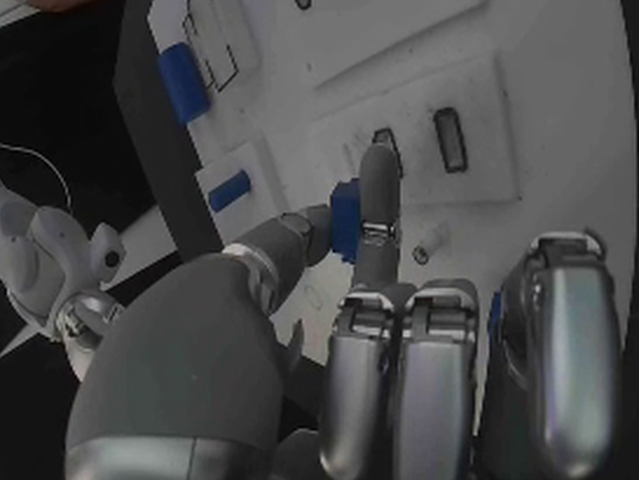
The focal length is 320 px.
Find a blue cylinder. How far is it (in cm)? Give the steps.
Pixel: (181, 76)
Edge pixels: (170, 48), (196, 116)
Apparent size = sqrt((196 - 170)^2 + (116 - 48)^2) = 73 px
Physical size: about 5.7 cm
Depth = focal length * physical size / apparent size = 320 * 5.7 / 73 = 25.0 cm
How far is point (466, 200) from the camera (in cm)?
13.3
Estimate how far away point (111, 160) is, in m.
1.306
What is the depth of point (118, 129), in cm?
130.2
